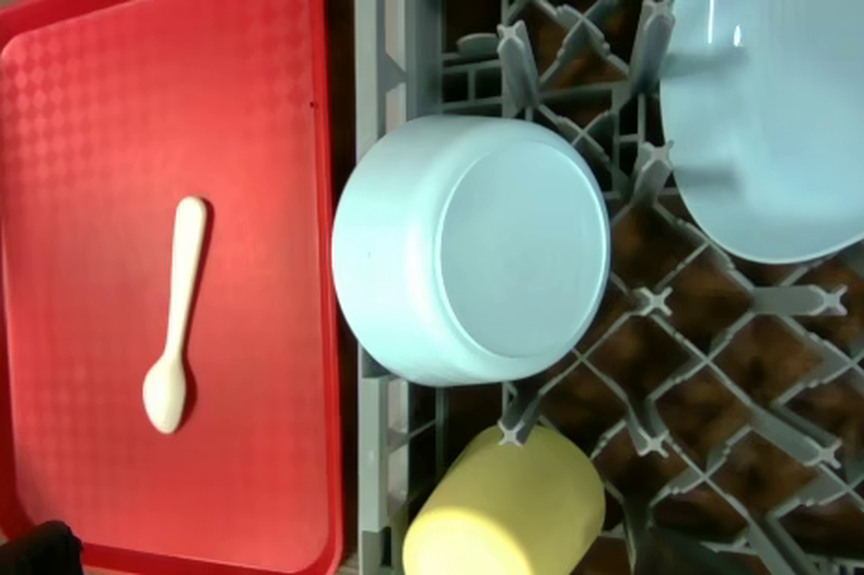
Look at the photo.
**Question:** Splitting the photo into two halves along a vertical line through the gripper, is the smooth yellow cup missing from the left or right part?
**Answer:** Left

**Question:** Sideways bump of the smooth yellow cup with the gripper: leading edge is left or right, camera view?
**Answer:** Right

